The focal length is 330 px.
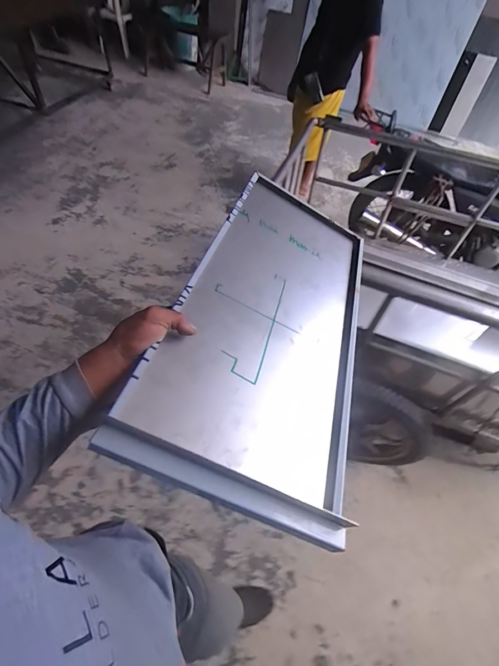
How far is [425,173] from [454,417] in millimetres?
1145

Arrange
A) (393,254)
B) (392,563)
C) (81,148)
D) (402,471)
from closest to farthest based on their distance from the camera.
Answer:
(392,563) < (402,471) < (393,254) < (81,148)

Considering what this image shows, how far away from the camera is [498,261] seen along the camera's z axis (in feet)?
5.635

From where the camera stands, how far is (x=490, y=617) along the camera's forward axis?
1.149 m

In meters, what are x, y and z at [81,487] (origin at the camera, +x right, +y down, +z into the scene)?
(-0.628, 0.578, 1.254)

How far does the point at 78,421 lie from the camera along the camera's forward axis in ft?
1.303

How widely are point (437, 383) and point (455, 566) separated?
0.649 meters

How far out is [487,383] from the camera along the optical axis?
1.026 metres

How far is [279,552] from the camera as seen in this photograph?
1206 millimetres

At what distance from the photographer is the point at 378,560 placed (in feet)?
3.891

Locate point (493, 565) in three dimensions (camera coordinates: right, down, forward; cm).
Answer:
(88.1, 83.9, 121.0)

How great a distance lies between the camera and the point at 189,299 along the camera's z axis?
0.487 m

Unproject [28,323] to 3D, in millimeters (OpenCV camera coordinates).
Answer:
(-1051, -44, 1593)

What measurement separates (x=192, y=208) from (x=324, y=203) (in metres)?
0.888

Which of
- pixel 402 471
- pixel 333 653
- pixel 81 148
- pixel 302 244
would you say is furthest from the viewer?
pixel 81 148

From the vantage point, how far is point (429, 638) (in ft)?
3.578

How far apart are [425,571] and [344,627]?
34.8 cm

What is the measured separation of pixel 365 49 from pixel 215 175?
1099mm

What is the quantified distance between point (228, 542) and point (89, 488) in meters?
0.554

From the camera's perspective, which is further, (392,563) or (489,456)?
(489,456)

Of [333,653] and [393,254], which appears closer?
[333,653]

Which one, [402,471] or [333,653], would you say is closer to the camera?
[333,653]

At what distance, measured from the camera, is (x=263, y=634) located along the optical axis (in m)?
1.076
